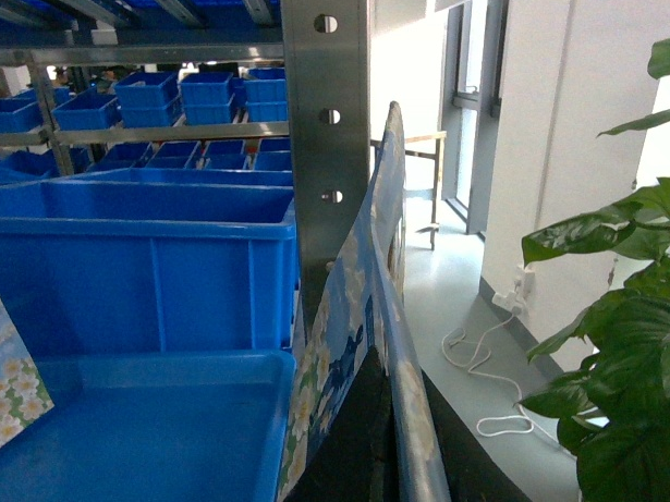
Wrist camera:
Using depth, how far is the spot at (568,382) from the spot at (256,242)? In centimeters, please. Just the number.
85.1
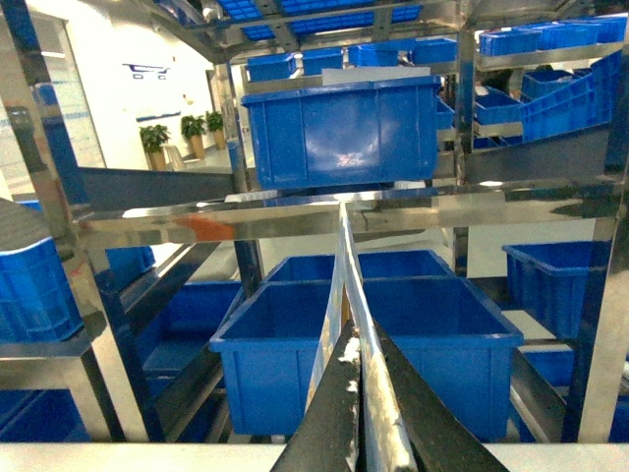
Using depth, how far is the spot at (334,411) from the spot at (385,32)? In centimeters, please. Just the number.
103.5
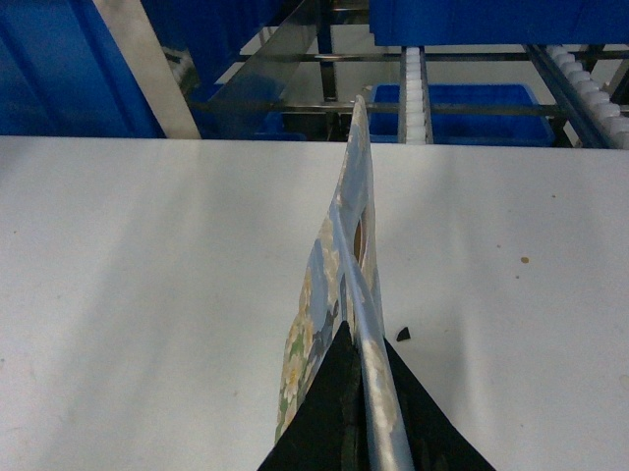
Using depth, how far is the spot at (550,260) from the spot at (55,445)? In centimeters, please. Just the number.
31.8
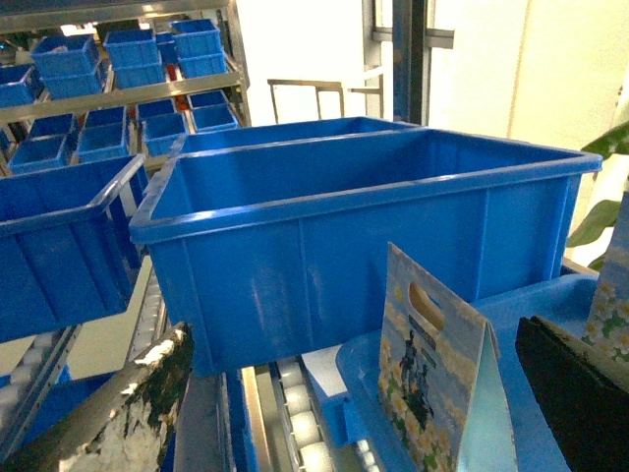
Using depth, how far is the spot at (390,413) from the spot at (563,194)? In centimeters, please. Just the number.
29.8
